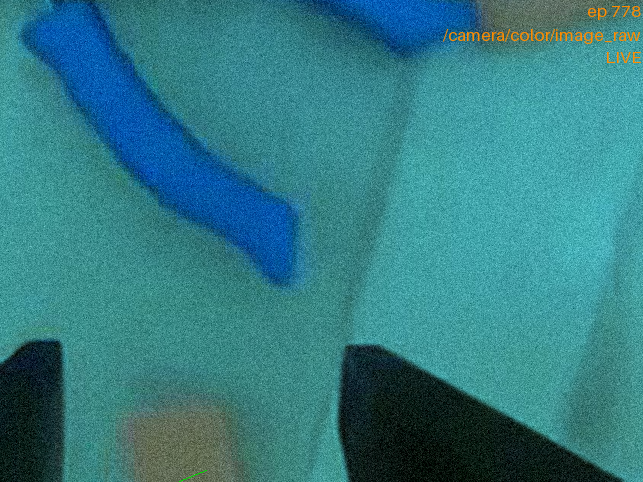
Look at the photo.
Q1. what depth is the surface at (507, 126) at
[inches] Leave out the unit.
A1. 8.3

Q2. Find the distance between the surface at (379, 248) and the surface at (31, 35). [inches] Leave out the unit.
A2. 3.4

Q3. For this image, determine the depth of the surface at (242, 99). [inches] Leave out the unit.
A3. 8.4

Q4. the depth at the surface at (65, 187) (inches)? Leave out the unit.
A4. 8.5

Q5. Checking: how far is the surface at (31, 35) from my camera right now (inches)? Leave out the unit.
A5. 7.9

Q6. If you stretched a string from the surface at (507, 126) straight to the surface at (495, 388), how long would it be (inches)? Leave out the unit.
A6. 2.1

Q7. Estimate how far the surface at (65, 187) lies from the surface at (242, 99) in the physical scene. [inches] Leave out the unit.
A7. 1.7

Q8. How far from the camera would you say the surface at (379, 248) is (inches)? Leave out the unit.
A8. 8.4

